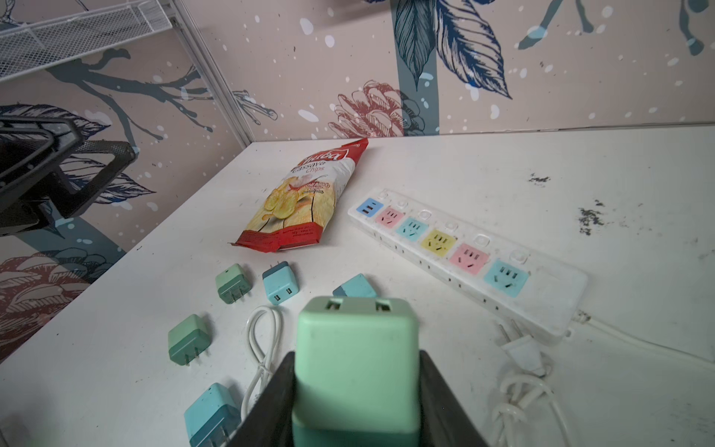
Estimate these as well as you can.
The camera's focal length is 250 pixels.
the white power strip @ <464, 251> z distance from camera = 12.1 inches
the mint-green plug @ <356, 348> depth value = 3.1 inches
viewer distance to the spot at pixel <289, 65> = 25.6 inches
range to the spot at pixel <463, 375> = 9.7 inches
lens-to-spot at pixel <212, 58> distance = 28.5 inches
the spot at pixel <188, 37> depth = 26.6 inches
